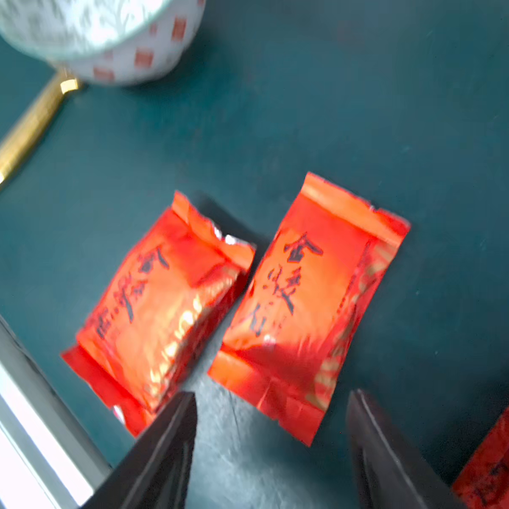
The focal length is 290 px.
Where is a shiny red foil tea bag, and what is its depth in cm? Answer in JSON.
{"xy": [178, 283], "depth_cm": 13.4}
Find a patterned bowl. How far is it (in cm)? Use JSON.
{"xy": [118, 41], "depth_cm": 13.2}
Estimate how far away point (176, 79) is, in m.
0.194
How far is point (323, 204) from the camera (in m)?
0.144
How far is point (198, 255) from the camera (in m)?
0.139
